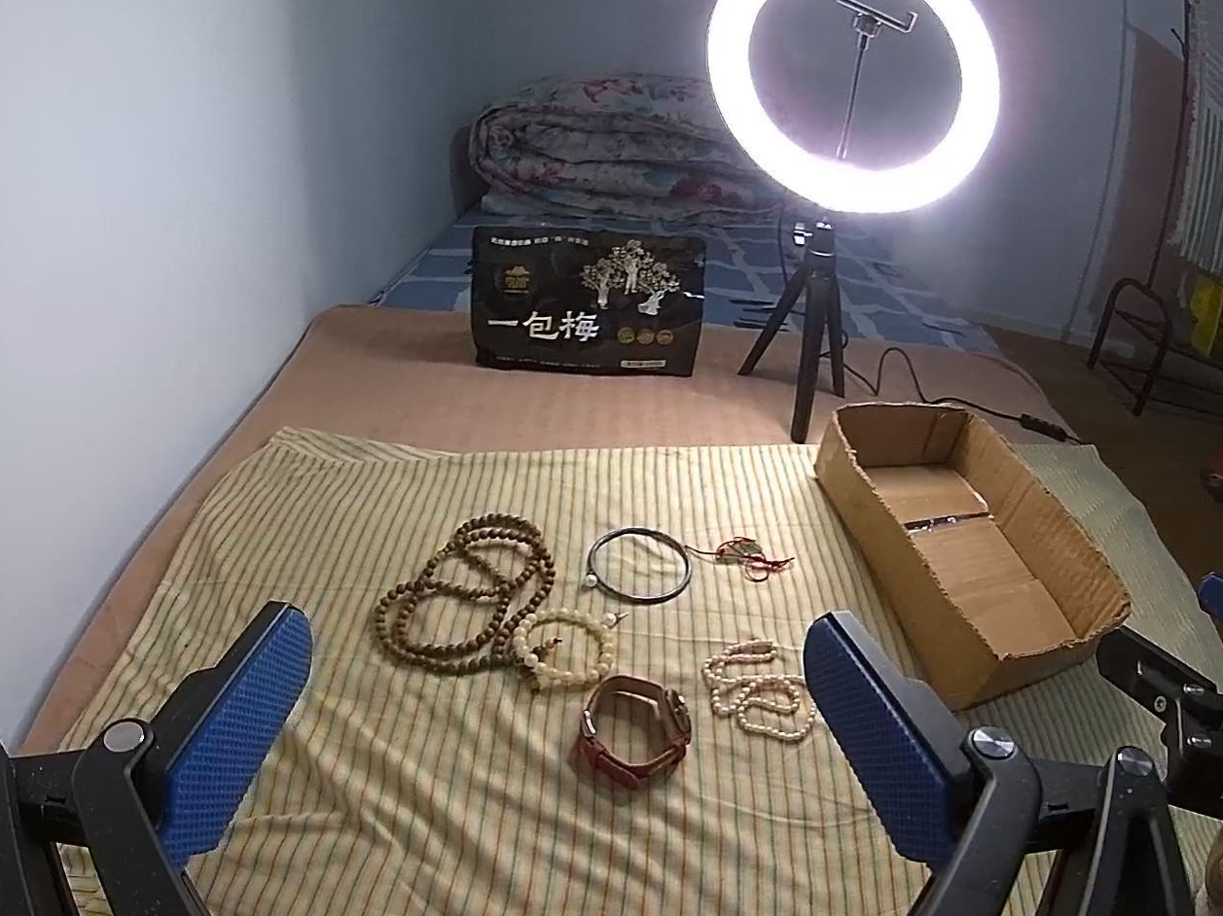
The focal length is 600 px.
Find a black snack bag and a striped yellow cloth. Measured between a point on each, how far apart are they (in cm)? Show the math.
Black snack bag: at (586, 312), depth ≈ 59.1 cm
Striped yellow cloth: at (451, 850), depth ≈ 23.8 cm
Gap in the image plane ≈ 33.6 cm
Depth gap = 59.1 - 23.8 = 35.3 cm
Distance = √(gap in the image plane² + depth gap²) = √(33.6² + 35.3²) = 48.7 cm
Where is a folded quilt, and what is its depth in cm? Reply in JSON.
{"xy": [599, 148], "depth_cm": 114.4}
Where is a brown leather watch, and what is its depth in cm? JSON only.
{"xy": [636, 730], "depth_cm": 29.6}
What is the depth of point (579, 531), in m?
0.425
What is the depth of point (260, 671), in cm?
8.4
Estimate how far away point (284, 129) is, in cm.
54.9
